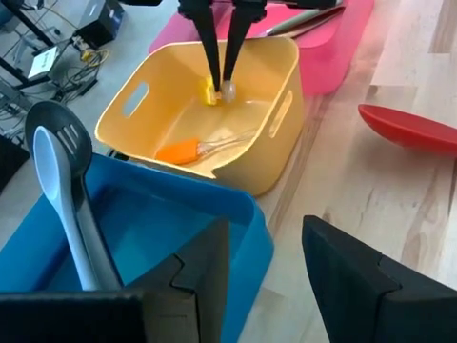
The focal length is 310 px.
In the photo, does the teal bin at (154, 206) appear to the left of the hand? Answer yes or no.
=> yes
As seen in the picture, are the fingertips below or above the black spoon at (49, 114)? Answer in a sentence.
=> In the picture, the fingertips are below the black spoon at (49, 114).
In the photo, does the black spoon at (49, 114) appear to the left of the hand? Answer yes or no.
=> yes
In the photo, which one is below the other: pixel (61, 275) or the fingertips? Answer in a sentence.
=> Pixel (61, 275) appears below the fingertips in the photo.
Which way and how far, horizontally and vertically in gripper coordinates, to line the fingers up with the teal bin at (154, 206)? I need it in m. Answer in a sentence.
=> The gripper should go 0.105 meters to the left and 0.096 meters down.
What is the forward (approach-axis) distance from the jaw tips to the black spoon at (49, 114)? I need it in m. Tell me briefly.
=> 0.247 meters.
